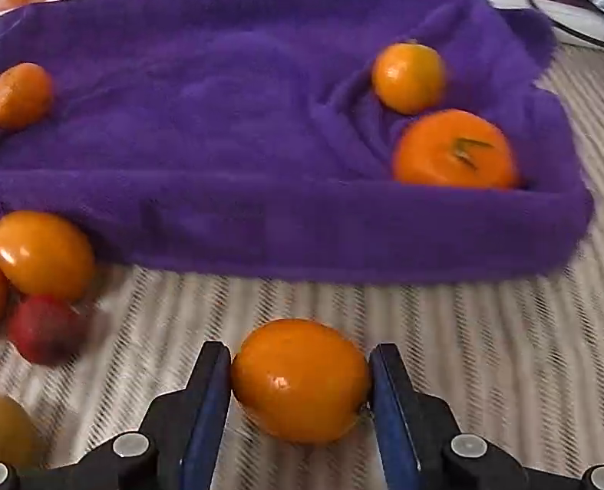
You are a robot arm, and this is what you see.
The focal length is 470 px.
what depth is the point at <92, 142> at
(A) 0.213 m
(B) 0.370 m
A
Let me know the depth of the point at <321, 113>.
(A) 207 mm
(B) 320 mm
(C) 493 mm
A
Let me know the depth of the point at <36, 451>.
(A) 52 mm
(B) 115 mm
B
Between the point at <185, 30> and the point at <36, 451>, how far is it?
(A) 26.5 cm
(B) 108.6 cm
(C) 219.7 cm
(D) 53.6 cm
A
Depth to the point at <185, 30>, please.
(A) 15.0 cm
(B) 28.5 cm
B
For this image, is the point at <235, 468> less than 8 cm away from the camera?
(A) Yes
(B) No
B
